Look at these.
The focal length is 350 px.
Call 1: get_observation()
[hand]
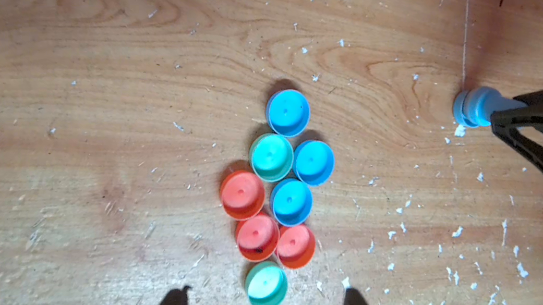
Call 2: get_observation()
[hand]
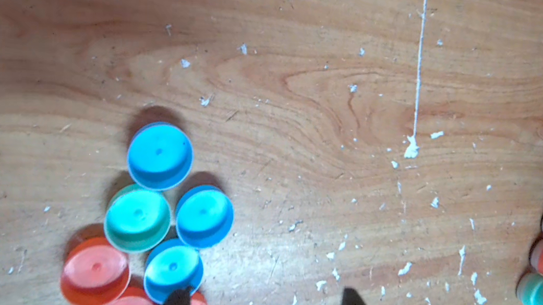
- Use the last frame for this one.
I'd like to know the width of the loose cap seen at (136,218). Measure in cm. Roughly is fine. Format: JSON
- {"answer_cm": 3}
